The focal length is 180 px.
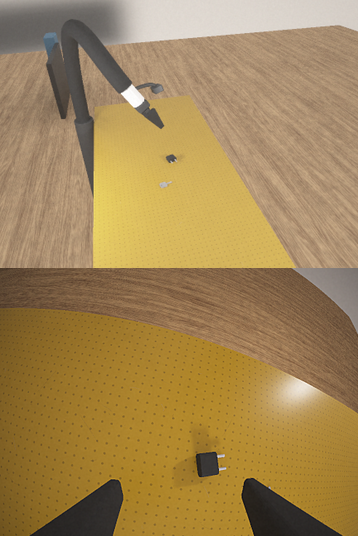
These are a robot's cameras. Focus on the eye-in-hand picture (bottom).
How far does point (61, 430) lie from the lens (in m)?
0.223

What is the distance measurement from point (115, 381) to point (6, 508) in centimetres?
27.6

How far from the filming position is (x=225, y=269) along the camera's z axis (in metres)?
1.924

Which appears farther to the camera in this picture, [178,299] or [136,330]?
[178,299]

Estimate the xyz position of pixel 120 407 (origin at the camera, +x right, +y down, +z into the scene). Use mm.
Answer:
(-84, 8, 255)

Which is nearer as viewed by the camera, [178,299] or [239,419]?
[239,419]

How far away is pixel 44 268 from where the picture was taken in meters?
1.331

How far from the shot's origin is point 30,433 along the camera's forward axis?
20.8 cm

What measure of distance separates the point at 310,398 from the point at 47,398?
1.748 feet

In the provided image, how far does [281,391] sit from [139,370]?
0.281m

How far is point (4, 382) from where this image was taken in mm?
218

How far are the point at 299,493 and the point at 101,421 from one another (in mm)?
377

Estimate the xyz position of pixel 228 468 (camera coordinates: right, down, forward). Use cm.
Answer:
(7.6, 10.2, 26.1)

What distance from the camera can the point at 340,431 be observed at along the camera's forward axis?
363 millimetres

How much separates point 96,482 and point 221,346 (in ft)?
1.023

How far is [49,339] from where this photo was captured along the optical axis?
0.864 ft

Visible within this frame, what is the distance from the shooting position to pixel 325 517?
26.8cm

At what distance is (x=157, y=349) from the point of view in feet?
0.990

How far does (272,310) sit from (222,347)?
6.809 ft

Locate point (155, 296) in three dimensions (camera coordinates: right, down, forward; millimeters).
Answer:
(-214, -938, 1435)
